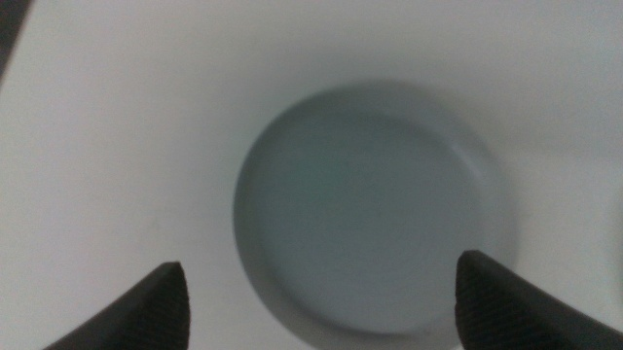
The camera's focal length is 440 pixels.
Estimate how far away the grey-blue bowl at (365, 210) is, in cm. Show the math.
True size ≈ 19.5 cm
Edge pixels: (233, 215), (516, 215)
Size in pixels = 516 - 233 = 283 px
Distance = focal length · true size / size in pixels = 440 · 19.5 / 283 = 30.3 cm
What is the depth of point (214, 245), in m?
0.280
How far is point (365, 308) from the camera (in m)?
0.277
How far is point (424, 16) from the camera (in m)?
0.360
